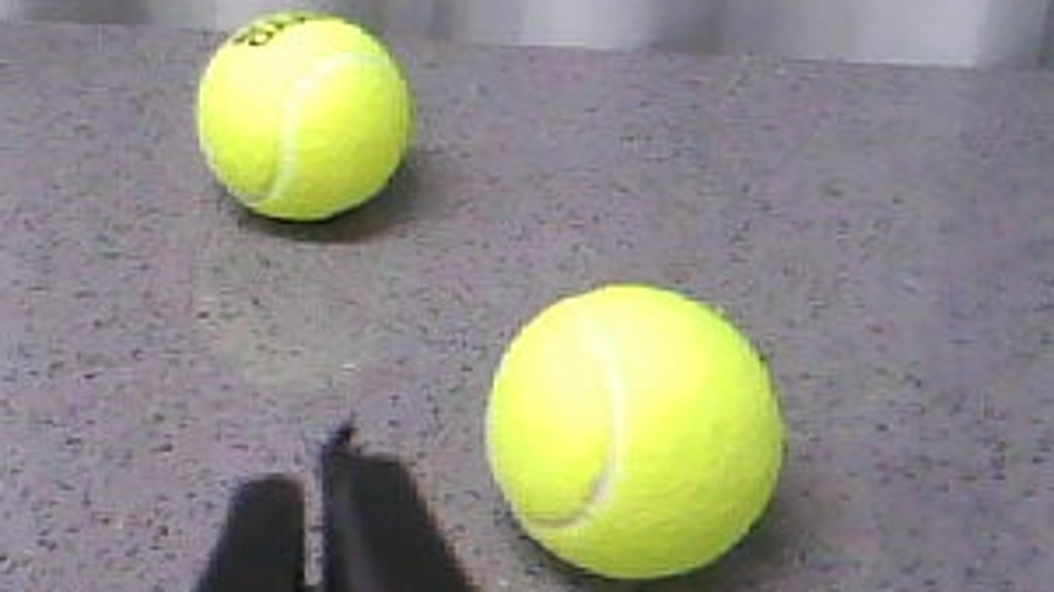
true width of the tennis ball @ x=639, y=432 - 7 centimetres
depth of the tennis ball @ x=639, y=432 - 37 centimetres
